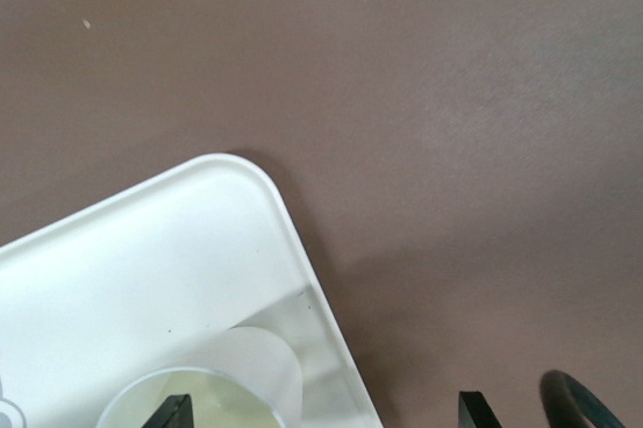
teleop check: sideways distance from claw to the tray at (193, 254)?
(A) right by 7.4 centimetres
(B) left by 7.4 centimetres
(B)
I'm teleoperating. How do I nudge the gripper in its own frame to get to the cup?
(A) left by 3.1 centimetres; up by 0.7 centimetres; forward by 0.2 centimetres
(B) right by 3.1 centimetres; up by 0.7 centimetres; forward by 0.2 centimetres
(A)
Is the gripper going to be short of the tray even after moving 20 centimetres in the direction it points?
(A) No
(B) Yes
(A)
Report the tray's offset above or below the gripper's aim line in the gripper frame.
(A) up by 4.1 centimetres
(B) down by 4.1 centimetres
(A)
